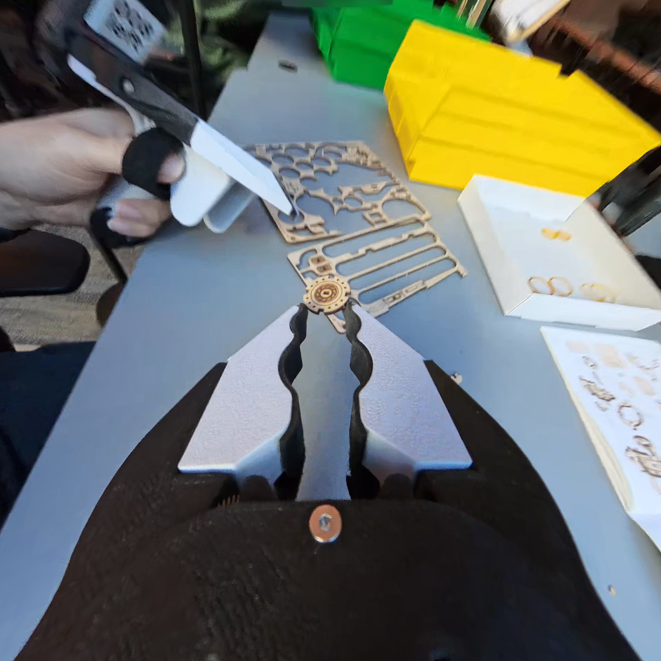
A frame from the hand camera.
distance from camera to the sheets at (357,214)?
0.306 m

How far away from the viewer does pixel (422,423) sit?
0.073 m

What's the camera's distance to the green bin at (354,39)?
0.462 m

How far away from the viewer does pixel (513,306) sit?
0.262 m

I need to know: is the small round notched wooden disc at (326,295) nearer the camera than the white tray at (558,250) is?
Yep

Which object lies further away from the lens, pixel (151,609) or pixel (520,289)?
Pixel (520,289)

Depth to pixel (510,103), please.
0.288 m

